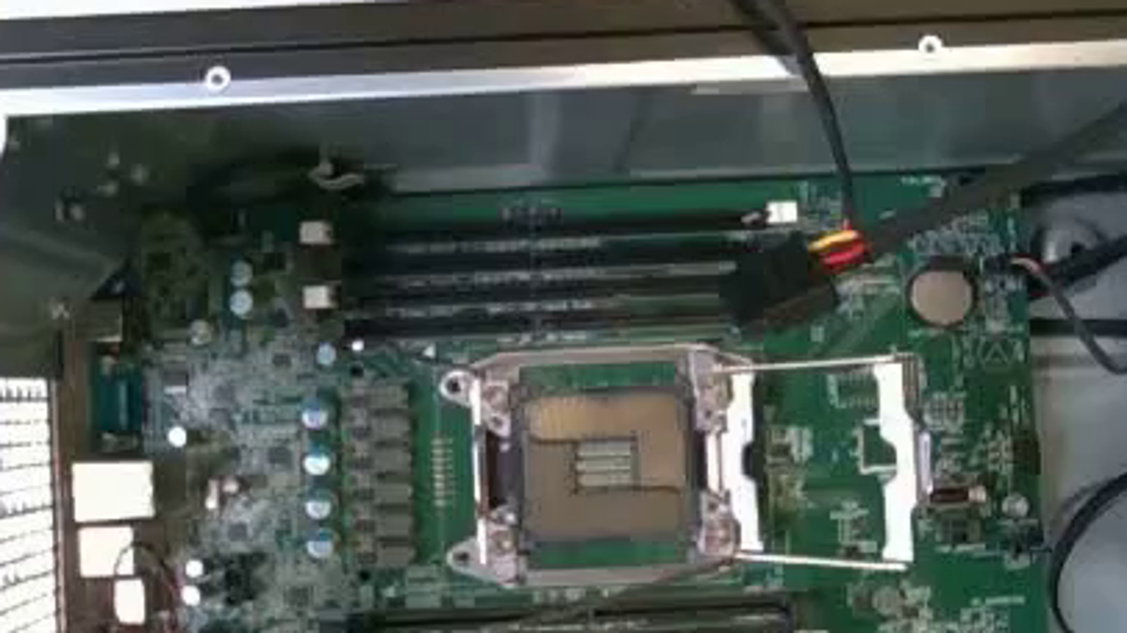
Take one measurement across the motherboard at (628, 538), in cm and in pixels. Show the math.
True size ~ 28.4 cm
Edges: (168, 557), (1036, 522)
Size in pixels = sqrt((1036 - 168)**2 + (557 - 522)**2) = 869 px
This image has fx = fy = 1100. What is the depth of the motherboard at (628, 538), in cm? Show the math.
Depth = focal length * true size / size in pixels = 1100 * 28.4 / 869 = 35.9 cm
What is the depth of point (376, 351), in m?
0.360
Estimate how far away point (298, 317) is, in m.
0.359
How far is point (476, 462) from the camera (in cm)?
35.3
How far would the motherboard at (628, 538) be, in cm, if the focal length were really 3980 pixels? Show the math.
Depth = focal length * true size / size in pixels = 3980 * 28.4 / 869 = 130.1 cm
